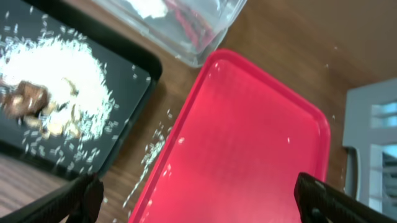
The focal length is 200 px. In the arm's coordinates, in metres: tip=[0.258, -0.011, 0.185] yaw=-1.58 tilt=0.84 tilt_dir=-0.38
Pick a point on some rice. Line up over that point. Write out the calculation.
Rice: pixel (56, 68)
Going straight down, the gripper lands at: (142, 178)
Error right in the picture ≈ -0.124 m
Error up in the picture ≈ 0.137 m
Picture right, in the arm's axes = (cos(yaw), sin(yaw)) = (cos(-1.58), sin(-1.58)) = (-0.009, -1.000)
Picture up, in the arm's axes = (-sin(yaw), cos(yaw)) = (1.000, -0.009)
Move = error right · picture right + error up · picture up = -0.124 · (-0.009, -1.000) + 0.137 · (1.000, -0.009) = (0.138, 0.123) m
Goal = tip + move = (0.258, -0.011) + (0.138, 0.123) = (0.396, 0.112) m
Length of the move = √(0.138² + 0.123²) = 0.185 m
Already lined up (within 0.02 m)? 0.185 ≥ 0.02, so no
